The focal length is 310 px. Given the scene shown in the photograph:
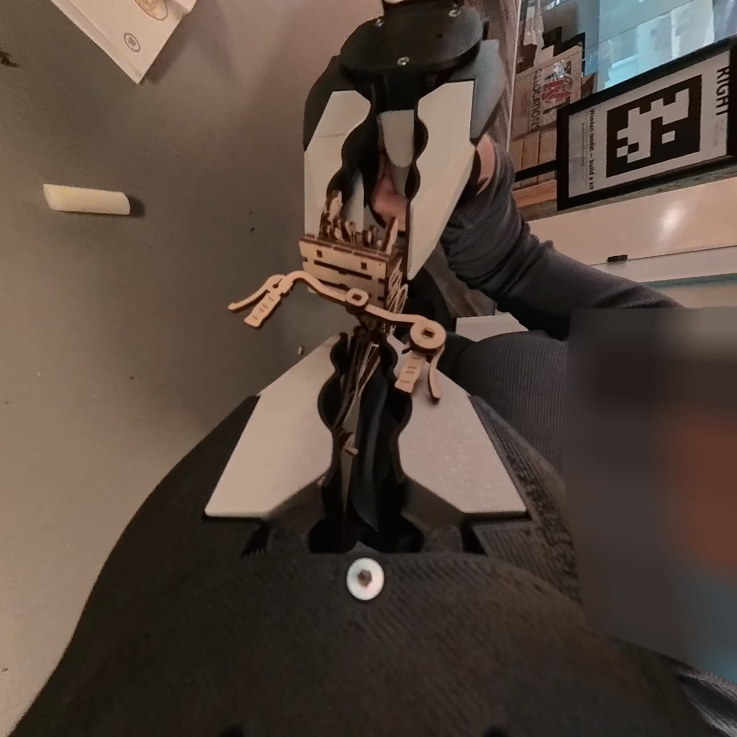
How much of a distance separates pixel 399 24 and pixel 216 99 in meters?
0.114

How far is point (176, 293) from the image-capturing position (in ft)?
0.572

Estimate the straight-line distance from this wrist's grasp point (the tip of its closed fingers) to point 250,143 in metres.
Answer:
0.170

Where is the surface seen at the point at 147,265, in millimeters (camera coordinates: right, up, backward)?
(-116, 54, -162)

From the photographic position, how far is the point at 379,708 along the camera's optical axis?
0.038 metres

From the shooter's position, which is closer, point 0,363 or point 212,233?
point 0,363

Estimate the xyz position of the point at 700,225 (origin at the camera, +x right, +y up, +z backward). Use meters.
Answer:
(2.983, 1.280, -2.776)

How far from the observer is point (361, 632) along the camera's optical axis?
1.75 inches

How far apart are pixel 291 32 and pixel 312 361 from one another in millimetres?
285

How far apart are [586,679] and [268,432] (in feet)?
0.241

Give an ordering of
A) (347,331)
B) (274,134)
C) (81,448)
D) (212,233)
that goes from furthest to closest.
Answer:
1. (347,331)
2. (274,134)
3. (212,233)
4. (81,448)

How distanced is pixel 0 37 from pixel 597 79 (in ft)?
19.665

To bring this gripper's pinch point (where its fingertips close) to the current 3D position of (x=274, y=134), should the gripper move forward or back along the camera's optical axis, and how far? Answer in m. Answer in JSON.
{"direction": "forward", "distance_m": 0.073}

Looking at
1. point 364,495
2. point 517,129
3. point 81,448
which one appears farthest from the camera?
point 517,129

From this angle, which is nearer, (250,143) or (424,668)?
(424,668)

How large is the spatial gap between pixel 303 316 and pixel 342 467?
0.487 ft

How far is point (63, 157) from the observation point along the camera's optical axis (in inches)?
5.32

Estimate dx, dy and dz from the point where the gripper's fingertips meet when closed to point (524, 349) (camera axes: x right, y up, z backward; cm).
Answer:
(18.4, 0.7, -21.2)

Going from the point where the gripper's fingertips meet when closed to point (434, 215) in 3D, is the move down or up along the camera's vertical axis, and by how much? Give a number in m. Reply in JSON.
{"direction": "up", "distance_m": 0.049}

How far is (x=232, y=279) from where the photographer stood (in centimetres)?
20.1

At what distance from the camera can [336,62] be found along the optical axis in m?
0.171

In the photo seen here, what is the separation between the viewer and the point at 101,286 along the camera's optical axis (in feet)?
0.481

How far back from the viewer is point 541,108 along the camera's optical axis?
3970mm

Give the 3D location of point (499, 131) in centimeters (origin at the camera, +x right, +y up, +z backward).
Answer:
(155.6, 280.1, -366.0)

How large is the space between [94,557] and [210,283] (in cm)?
15.2

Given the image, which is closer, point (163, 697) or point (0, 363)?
point (163, 697)

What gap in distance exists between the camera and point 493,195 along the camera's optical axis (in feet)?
0.768
